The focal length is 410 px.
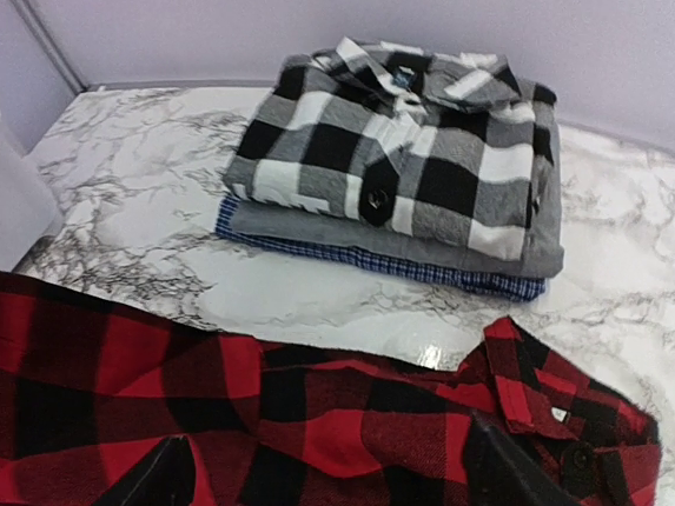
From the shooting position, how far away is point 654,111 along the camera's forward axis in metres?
0.335

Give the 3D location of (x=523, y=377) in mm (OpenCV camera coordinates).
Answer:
(117, 77, 229)

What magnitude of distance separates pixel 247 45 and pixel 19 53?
49.0 cm

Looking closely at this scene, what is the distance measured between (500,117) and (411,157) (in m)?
0.091

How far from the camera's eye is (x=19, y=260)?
392 millimetres

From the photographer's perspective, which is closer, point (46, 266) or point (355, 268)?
point (355, 268)

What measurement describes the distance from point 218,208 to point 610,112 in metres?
0.443

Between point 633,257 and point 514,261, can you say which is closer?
point 514,261

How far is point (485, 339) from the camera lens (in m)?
0.263

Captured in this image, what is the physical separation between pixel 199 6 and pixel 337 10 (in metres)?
0.192

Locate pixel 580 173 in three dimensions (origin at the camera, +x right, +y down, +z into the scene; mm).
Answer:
(243, -79, 352)

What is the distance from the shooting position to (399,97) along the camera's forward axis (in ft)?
1.009

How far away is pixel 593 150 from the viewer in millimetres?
364

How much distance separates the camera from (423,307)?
0.311m

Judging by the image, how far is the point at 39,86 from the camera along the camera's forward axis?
1.964ft

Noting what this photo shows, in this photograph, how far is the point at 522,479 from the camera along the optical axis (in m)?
0.066

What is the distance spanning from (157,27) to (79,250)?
341 mm

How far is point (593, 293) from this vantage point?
0.950 ft

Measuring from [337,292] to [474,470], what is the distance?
0.804 ft

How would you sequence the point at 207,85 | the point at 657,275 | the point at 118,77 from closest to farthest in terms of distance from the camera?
the point at 657,275 < the point at 207,85 < the point at 118,77

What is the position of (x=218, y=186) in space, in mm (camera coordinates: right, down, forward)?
(-127, -71, 417)

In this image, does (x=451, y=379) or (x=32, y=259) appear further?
(x=32, y=259)

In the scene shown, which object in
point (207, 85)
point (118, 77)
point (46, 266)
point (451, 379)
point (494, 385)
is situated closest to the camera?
point (494, 385)
